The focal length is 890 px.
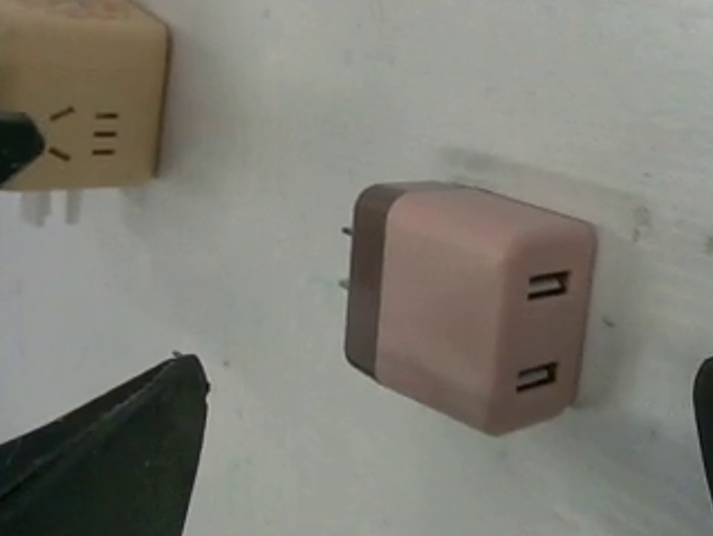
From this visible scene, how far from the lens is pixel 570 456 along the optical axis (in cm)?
17.4

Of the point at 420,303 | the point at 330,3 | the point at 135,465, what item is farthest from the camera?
the point at 330,3

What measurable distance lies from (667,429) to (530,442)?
3.5cm

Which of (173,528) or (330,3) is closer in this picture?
(173,528)

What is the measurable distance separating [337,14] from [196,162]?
0.091 metres

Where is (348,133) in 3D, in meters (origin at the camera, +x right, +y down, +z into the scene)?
(-0.001, -0.034, 0.226)

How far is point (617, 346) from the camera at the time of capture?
16.2 cm

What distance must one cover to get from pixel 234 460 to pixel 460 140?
0.500ft

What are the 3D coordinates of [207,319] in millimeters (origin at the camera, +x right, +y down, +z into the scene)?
(-49, 17, 303)

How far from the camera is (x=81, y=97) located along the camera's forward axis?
29.2 cm

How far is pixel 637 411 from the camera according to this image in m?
0.160

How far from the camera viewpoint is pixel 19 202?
464mm

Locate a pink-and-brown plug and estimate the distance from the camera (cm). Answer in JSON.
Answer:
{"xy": [463, 306], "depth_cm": 15.9}

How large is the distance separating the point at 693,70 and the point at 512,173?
47 mm

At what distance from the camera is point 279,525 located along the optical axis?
276 mm

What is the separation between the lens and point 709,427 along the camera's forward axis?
138 millimetres

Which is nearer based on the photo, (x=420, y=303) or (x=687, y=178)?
(x=687, y=178)

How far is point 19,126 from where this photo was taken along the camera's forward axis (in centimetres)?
25.6
